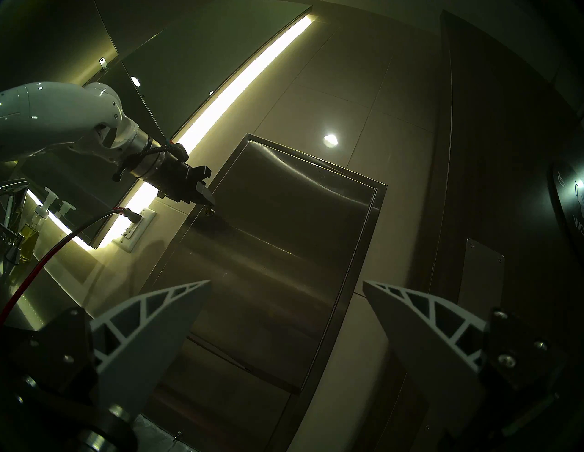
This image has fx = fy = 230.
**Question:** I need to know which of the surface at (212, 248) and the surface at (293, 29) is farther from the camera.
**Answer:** The surface at (293, 29).

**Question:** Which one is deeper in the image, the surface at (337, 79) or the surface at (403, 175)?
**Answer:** The surface at (337, 79).

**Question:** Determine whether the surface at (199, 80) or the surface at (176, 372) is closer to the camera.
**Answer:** The surface at (176, 372).

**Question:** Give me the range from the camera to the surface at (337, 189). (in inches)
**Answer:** ~23.1 in.

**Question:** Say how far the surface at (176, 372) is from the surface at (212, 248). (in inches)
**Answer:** ~10.9 in.

